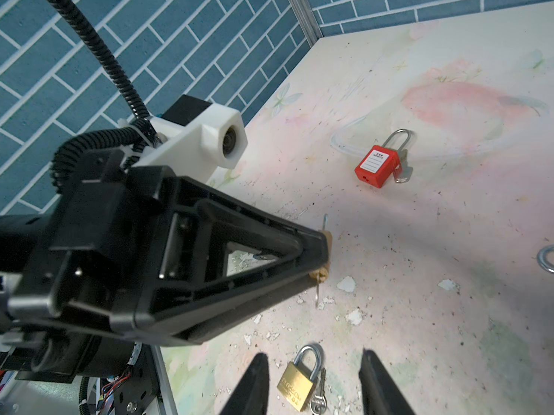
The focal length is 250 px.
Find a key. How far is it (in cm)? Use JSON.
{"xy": [317, 404], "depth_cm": 24.0}
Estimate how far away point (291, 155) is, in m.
0.47
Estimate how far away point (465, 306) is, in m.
0.22
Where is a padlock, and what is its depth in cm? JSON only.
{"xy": [295, 385], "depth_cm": 25.1}
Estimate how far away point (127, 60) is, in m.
0.51
